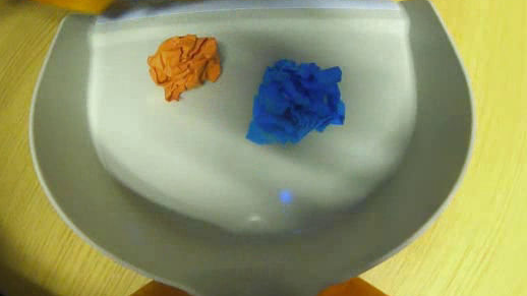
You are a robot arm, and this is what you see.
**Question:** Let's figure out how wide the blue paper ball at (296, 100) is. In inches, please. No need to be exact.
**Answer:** 2in.

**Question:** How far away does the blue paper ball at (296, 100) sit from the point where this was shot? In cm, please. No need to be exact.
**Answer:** 16cm.

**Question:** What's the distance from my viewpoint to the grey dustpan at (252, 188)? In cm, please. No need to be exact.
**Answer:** 16cm.

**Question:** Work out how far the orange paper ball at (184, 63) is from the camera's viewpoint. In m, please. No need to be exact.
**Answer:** 0.18m.

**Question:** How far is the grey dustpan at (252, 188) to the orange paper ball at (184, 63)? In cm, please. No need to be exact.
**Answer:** 8cm.

